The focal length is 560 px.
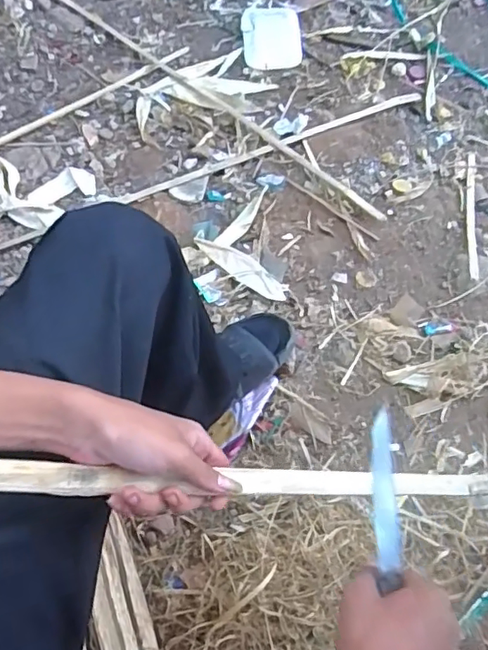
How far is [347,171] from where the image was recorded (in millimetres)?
1133

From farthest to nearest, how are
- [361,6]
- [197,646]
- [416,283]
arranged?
1. [361,6]
2. [416,283]
3. [197,646]

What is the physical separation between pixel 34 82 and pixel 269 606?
1.15 m

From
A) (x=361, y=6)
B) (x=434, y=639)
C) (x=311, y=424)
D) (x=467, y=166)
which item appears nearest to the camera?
(x=434, y=639)

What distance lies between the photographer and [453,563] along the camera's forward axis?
0.77 m

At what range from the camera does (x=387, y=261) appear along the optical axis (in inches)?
40.90

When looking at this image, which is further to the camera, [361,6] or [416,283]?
[361,6]

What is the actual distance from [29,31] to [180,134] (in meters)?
0.46

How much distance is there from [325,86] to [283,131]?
0.528 ft

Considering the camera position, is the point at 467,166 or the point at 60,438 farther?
the point at 467,166

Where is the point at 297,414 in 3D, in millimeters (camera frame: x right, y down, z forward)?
(87, 148, 893)

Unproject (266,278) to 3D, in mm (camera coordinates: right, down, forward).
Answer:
(39, -77, 994)

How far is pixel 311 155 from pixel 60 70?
1.916ft

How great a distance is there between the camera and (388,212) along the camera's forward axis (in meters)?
1.08

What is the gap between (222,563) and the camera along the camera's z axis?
2.573 ft

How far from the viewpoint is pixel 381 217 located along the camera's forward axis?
1.08 meters

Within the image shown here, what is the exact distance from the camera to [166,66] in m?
1.25

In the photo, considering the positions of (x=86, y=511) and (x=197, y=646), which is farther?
(x=197, y=646)

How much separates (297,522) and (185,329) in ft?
1.41

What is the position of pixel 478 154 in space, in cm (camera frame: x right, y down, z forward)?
(46.6, -33.3, 114.5)

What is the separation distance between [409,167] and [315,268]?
303 mm

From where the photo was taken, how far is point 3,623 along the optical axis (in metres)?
0.39

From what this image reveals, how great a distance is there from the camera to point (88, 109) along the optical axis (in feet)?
3.98
